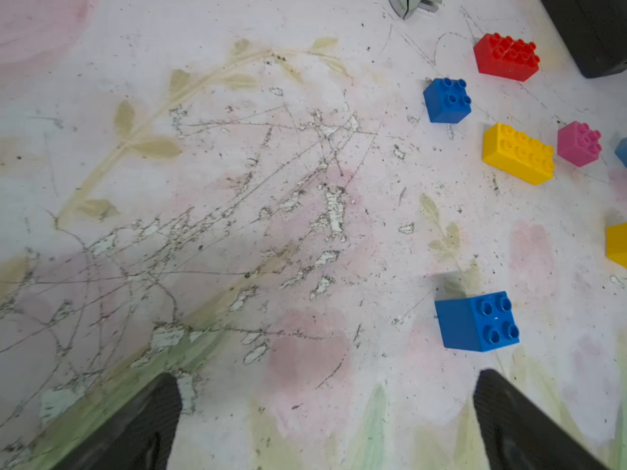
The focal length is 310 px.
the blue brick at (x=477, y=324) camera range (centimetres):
20.0
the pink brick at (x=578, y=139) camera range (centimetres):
31.6
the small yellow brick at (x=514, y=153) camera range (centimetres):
28.3
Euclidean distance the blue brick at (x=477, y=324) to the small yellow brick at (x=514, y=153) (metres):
0.163
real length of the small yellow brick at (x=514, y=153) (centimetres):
6.8
